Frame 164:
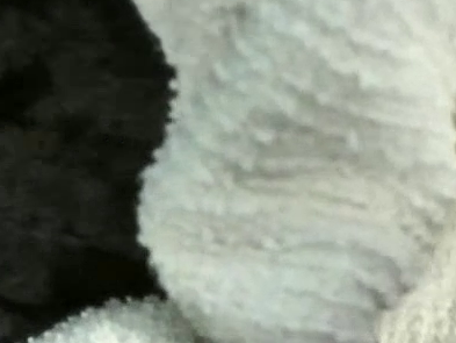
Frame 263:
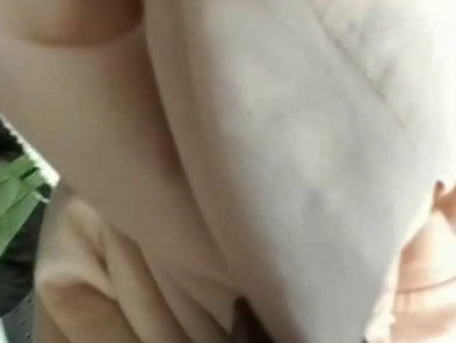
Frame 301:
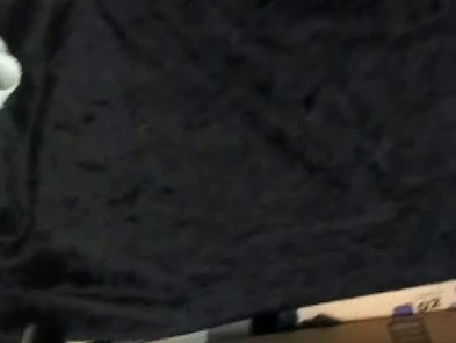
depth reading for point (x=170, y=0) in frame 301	14.0 inches
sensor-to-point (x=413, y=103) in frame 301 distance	15.8 inches
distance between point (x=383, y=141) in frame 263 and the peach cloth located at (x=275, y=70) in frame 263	0.8 inches
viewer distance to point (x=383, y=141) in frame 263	5.7 inches
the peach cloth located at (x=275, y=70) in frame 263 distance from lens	5.5 inches
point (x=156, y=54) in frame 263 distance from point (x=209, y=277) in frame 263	1.6 inches
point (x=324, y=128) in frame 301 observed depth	15.9 inches
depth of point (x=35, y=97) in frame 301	14.6 inches
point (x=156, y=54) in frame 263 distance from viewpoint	5.7 inches
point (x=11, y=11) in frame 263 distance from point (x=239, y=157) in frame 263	2.0 inches
